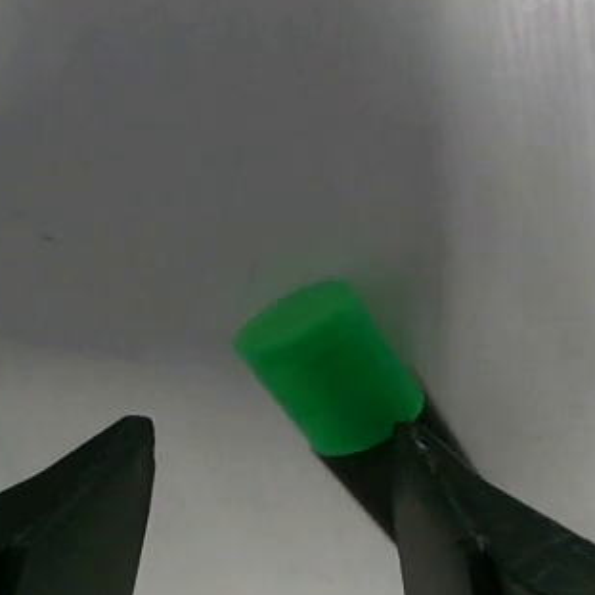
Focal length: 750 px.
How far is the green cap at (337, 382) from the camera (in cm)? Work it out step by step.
Real span ≈ 3.5 cm
Edge pixels: (282, 301), (379, 443)
Apparent span = √((379 − 282)² + (443 − 301)²) = 172 px
Distance = focal length × real span ÷ apparent span = 750 × 3.5 ÷ 172 = 15.3 cm
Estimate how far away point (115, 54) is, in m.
0.126
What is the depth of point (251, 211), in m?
0.142
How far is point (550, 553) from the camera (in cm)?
7.6
